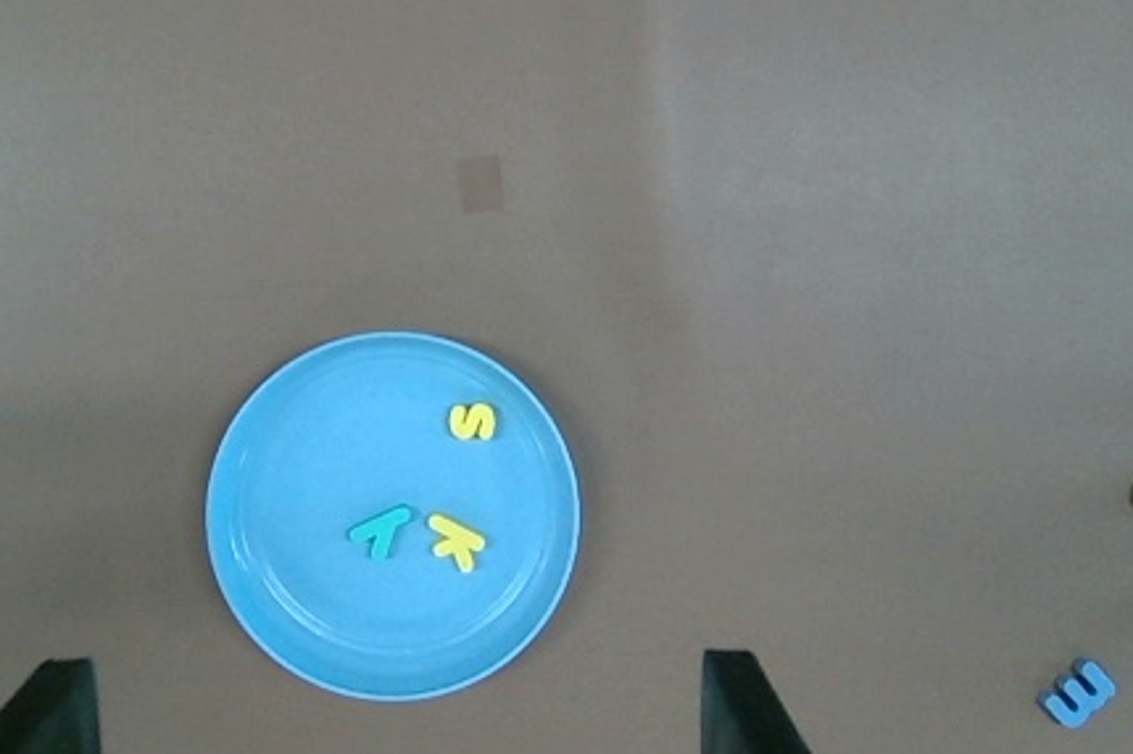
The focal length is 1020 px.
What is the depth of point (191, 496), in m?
0.566
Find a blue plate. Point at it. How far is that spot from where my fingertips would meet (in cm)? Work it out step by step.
Where the fingertips would meet: pixel (405, 674), depth ≈ 16.4 cm
Blue plate: pixel (393, 486), depth ≈ 56.1 cm
Forward = object depth - fingertip depth = 56.1 - 16.4 = 39.7 cm
Right of the fingertips ≈ -3.1 cm
Down from the fingertips ≈ 4.6 cm
Straight-line distance = √(forward² + right² + down²) = √(39.7² + (-3.1)² + 4.6²) = 40.1 cm
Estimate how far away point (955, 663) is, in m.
0.571
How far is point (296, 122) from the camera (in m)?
0.562
